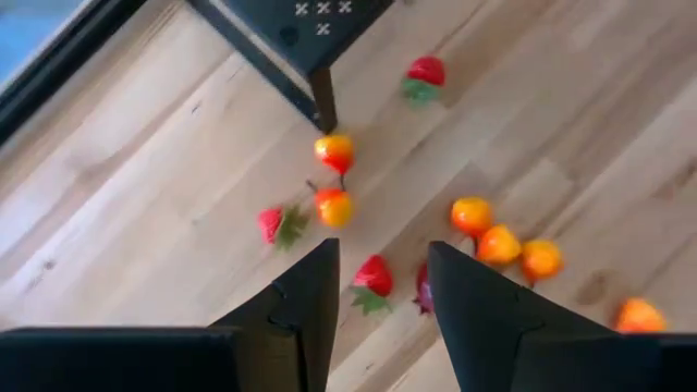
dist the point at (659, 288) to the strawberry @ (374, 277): 24.9 centimetres
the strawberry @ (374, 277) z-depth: 28.7 centimetres
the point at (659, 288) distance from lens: 30.2 centimetres
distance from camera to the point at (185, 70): 32.2 centimetres
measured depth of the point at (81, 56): 32.1 centimetres
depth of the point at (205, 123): 32.0 centimetres
